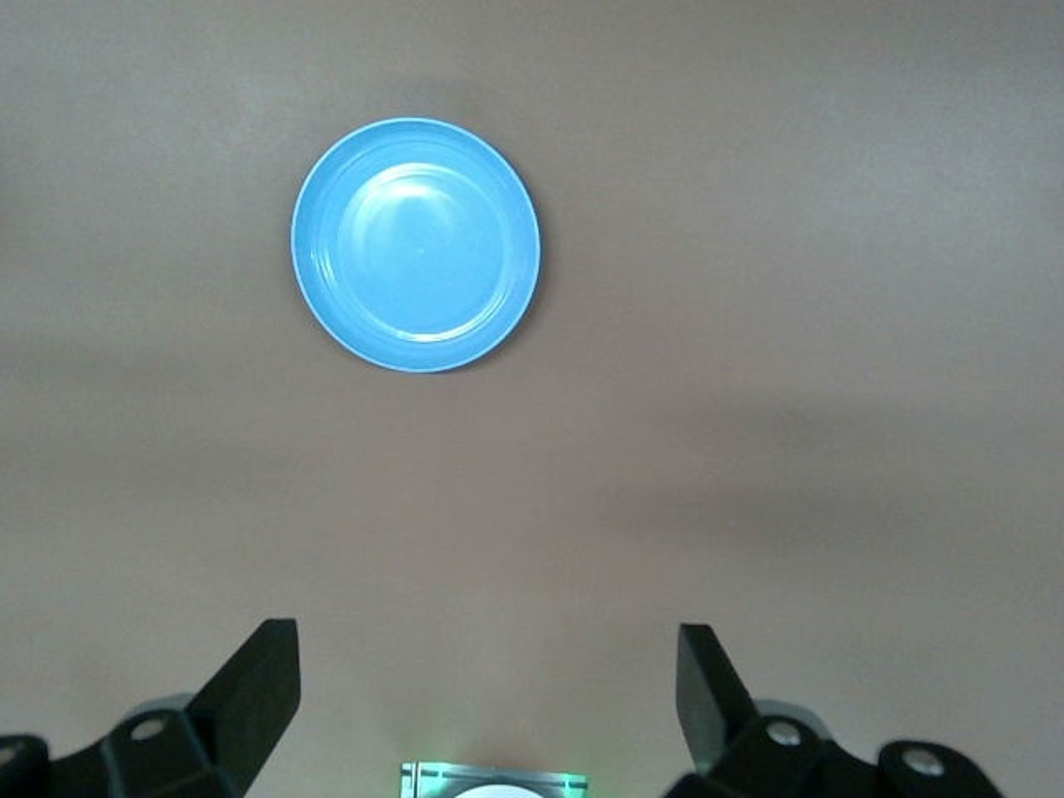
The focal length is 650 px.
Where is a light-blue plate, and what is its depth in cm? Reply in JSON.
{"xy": [416, 231], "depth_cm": 52.5}
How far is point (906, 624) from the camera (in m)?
0.614
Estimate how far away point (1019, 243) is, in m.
0.530
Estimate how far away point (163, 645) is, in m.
0.629
